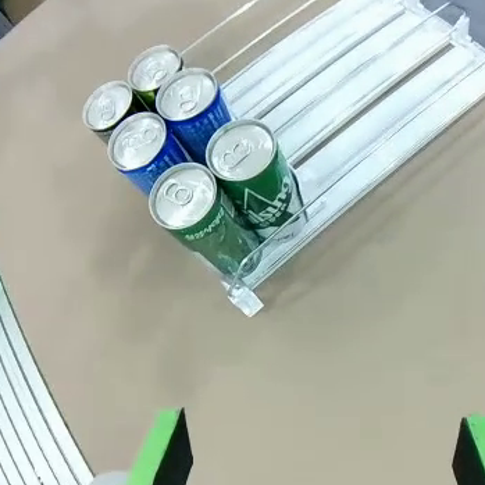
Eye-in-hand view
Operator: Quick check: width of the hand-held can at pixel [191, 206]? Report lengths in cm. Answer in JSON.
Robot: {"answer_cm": 4.8}
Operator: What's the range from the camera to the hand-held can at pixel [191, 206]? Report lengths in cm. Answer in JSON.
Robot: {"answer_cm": 33.8}
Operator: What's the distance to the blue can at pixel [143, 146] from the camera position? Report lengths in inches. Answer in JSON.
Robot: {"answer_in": 14.1}
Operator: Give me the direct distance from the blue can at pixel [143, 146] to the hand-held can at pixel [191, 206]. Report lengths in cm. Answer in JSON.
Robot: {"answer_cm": 7.2}
